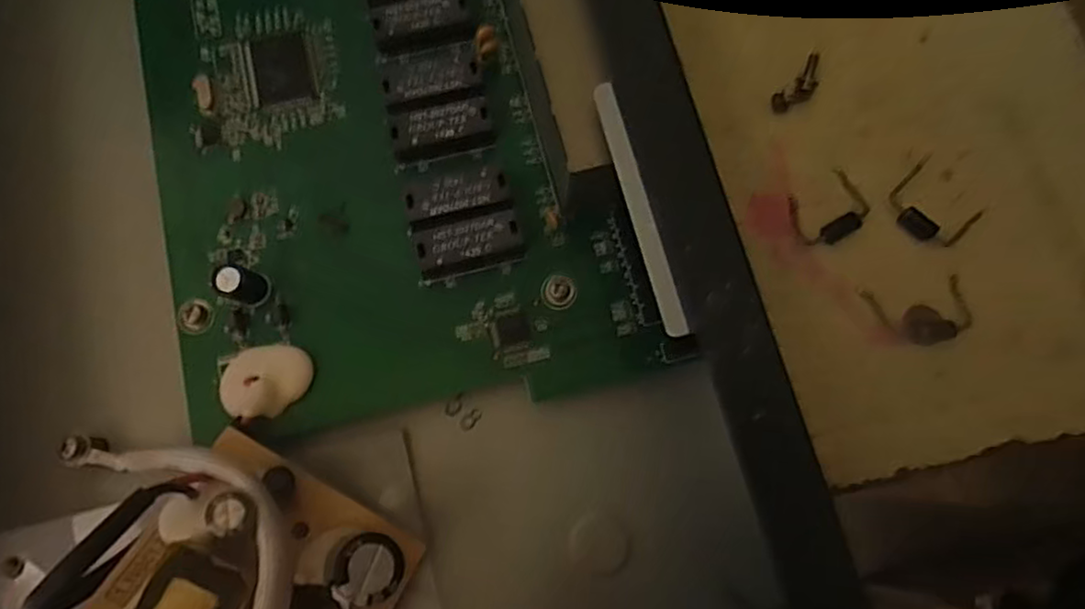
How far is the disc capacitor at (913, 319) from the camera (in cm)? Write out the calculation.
Opposite edges: (876, 320), (968, 304)
Real size ≈ 2.3 cm
Apparent size = √((968 - 876)² + (320 - 304)²) = 93 px
Focal length ≈ 660 px
Depth = focal length × real size / apparent size = 660 × 2.3 / 93 = 16.3 cm
